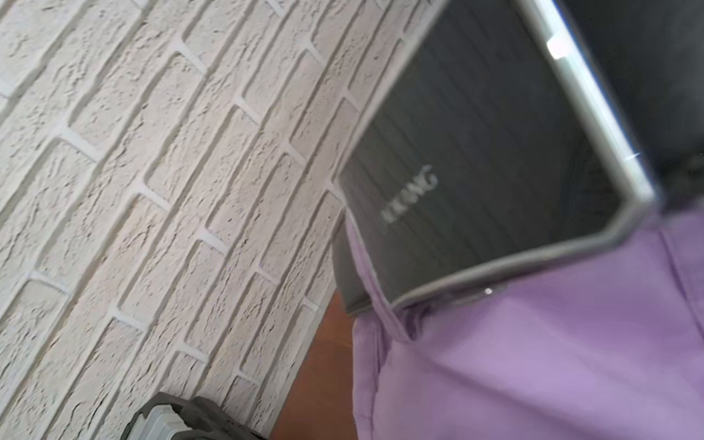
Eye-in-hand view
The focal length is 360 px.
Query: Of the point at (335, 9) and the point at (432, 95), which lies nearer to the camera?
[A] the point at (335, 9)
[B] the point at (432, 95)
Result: [B]
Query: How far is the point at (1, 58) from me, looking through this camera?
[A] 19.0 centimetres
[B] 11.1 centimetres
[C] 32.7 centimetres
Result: [C]
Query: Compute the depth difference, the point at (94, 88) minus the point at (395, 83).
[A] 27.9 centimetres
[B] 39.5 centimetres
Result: [A]
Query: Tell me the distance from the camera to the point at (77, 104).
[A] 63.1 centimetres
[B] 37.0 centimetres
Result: [B]
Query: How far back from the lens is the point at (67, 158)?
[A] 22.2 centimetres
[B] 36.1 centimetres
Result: [B]
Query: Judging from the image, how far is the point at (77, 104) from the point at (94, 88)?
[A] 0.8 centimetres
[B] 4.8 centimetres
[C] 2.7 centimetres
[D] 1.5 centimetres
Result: [C]
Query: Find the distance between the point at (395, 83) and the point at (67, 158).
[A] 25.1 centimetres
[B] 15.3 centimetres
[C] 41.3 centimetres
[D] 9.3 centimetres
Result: [C]
